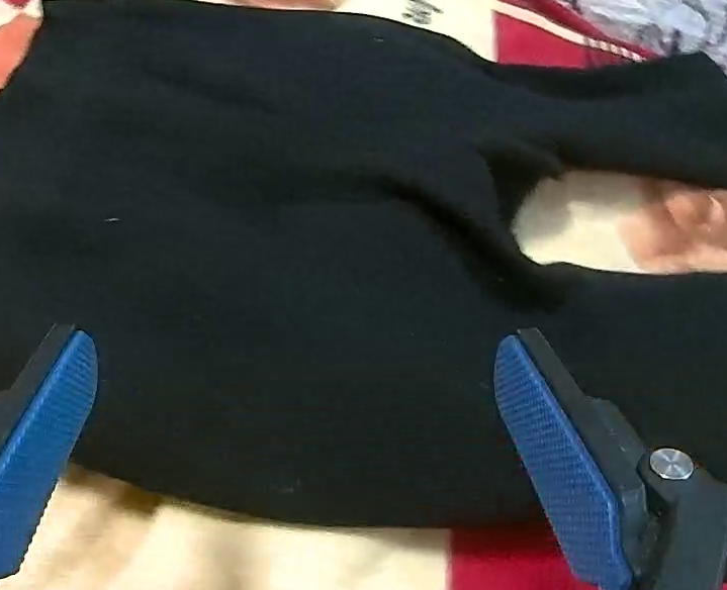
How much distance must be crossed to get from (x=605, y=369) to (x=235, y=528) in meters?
0.151

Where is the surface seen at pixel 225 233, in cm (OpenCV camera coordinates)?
(-5.2, -2.3, 23.0)

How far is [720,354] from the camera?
252mm

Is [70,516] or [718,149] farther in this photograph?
[718,149]

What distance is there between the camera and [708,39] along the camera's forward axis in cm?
46.8

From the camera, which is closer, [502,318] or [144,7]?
[502,318]

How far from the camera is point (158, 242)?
225 mm

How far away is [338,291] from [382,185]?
50 mm

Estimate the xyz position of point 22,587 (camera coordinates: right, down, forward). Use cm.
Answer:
(-10.1, 9.7, 15.8)

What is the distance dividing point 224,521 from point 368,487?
0.043 m

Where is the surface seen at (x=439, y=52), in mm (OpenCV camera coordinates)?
(44, -133, 326)

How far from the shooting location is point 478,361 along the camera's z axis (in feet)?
0.702

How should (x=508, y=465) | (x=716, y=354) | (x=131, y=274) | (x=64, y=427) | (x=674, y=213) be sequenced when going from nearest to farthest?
(x=64, y=427) < (x=508, y=465) < (x=131, y=274) < (x=716, y=354) < (x=674, y=213)

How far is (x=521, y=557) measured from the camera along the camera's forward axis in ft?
0.652

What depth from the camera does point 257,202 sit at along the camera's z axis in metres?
0.244

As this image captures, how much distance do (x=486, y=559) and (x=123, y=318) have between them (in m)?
0.148

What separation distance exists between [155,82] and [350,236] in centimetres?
14.8

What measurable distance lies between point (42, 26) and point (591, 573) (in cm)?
37.4

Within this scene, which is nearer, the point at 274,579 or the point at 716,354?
the point at 274,579

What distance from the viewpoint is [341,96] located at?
29.1 cm

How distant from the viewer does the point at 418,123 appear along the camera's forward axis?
11.04 inches

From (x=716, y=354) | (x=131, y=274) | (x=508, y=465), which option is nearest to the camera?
(x=508, y=465)

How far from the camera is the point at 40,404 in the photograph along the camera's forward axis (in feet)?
0.279
